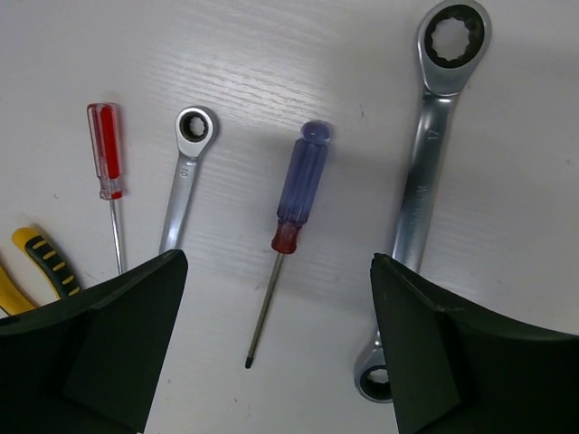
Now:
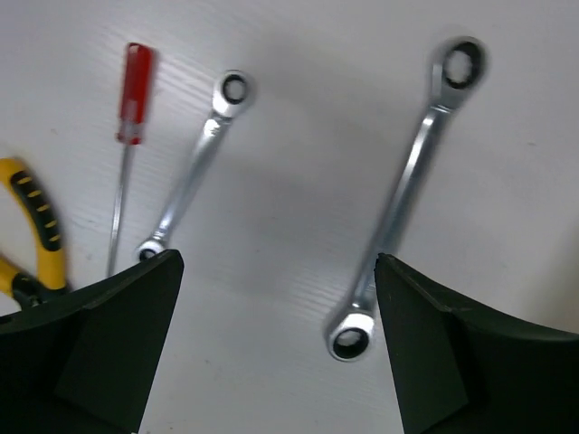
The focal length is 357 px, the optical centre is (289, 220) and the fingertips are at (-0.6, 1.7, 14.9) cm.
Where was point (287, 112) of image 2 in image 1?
[254, 139]
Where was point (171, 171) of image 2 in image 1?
[159, 219]
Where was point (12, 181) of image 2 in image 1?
[27, 246]
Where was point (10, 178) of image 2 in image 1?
[26, 244]
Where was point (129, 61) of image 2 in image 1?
[91, 122]
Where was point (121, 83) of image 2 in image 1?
[95, 143]
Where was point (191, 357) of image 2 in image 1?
[220, 396]
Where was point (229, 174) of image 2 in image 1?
[212, 214]
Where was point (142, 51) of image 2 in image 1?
[100, 110]
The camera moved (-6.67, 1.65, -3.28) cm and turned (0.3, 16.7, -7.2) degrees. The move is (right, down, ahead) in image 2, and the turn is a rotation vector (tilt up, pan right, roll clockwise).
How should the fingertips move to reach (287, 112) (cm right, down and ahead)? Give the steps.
Match in image 1: (254, 139)
Lens distortion: small
With the camera's turn undone = (254, 139) rotated by (-0.3, -16.7, 7.2) degrees = (155, 124)
Parallax in x = 155 - 287 = -132 px
Pixels from centre = 155 - 289 = -134 px
Depth = (focal length · move right - pixels from centre · move ahead) / parallax = (357 · (-6.67) - (-134) · (-3.28)) / (-132) = (-2381.19 - 439.52) / (-132) = -2820.71 / (-132) = 21.4 cm
Right of the camera = (x - centre x) · depth / focal length = (287 - 289) · 21.4 / 357 = -0.1 cm
Down from the camera = (y - centre y) · depth / focal length = (112 - 220) · 21.4 / 357 = -6.5 cm
Offset = (right, down, depth) - fingertips = (-0.1, -6.5, 21.4) - (-0.6, 1.7, 14.9) = (0.5, -8.2, 6.5) cm
Between the fingers? no
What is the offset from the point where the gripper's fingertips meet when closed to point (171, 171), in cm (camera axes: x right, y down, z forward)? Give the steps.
Match in image 1: (159, 219)
Lens distortion: small
With the camera's turn undone = (159, 219) rotated by (-0.3, -16.7, 7.2) degrees = (24, 194)
Parallax in x = 24 - 171 = -147 px
Pixels from centre = 24 - 289 = -265 px
Depth = (focal length · move right - pixels from centre · move ahead) / parallax = (357 · (-6.67) - (-265) · (-3.28)) / (-147) = (-2381.19 - 869.2) / (-147) = -3250.39 / (-147) = 22.1 cm
Right of the camera = (x - centre x) · depth / focal length = (171 - 289) · 22.1 / 357 = -7.3 cm
Down from the camera = (y - centre y) · depth / focal length = (171 - 220) · 22.1 / 357 = -3.0 cm
Offset = (right, down, depth) - fingertips = (-7.3, -3.0, 22.1) - (-0.6, 1.7, 14.9) = (-6.7, -4.7, 7.2) cm
Between the fingers? no
